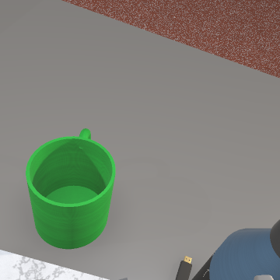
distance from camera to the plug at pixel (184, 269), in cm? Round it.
The depth is 35 cm.
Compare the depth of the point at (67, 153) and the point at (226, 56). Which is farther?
The point at (226, 56) sits farther back.
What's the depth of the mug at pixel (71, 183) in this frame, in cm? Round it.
39 cm.
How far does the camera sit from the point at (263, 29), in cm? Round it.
Its depth is about 244 cm.
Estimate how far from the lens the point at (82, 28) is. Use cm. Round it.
The point at (82, 28) sits about 62 cm away.
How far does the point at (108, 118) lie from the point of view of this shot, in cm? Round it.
The camera is 48 cm from the point at (108, 118).
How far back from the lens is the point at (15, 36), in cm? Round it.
Roughly 57 cm from the viewpoint.
